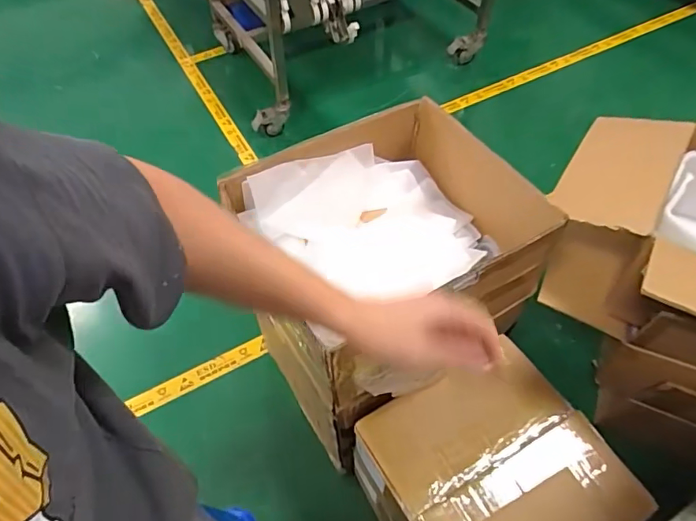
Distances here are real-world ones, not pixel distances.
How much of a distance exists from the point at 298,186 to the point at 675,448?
0.831 meters

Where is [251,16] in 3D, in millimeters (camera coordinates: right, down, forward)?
(-340, -860, 1741)

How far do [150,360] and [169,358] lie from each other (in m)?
0.041

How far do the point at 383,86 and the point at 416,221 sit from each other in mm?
1356

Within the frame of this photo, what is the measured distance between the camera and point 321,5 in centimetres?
138.6

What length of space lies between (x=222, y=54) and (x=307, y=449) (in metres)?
1.612

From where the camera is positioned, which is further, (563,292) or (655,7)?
(655,7)

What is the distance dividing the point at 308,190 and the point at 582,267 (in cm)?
52.6

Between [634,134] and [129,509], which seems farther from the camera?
[634,134]

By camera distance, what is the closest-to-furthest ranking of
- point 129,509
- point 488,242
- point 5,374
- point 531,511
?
point 5,374, point 129,509, point 531,511, point 488,242

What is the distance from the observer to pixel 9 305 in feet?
0.559

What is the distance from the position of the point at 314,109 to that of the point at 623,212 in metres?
1.349

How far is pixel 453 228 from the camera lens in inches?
34.26

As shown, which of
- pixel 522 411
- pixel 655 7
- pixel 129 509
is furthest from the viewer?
pixel 655 7

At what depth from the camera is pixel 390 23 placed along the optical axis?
6.722ft

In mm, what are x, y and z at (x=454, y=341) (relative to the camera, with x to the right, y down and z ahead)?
(89, 69, 423)

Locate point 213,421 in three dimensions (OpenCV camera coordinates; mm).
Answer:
(-293, 349, 1067)

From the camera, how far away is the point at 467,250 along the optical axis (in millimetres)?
877

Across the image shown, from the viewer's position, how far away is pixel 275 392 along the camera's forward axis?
1083 mm

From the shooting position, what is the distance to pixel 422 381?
2.591ft

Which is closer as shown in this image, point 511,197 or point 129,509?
point 129,509

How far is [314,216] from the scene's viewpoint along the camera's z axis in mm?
847

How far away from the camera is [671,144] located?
910mm
